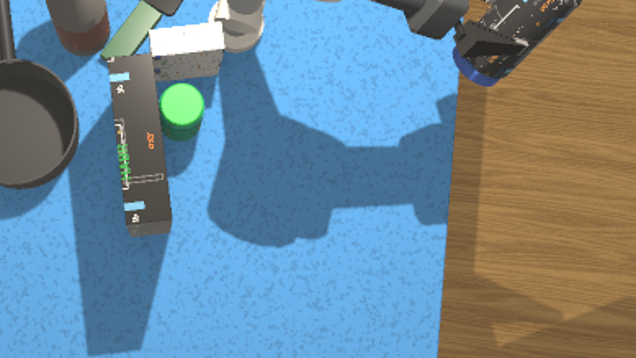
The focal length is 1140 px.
**Question:** Is distance camera to the jar located at x=524, y=18 smaller than 2.7 metres? (yes/no)
**Answer:** Yes

**Question:** I want to know how far the jar located at x=524, y=18 is from the block located at x=133, y=31. In m, please. Answer in a sentence.
**Answer:** The segment joining the jar located at x=524, y=18 and the block located at x=133, y=31 has a length of 0.58 metres.

**Question:** How far into the scene is the block located at x=133, y=31, counting from the camera (m)? Answer in a sentence.
**Answer:** The block located at x=133, y=31 lies at roughly 1.59 metres from the camera.

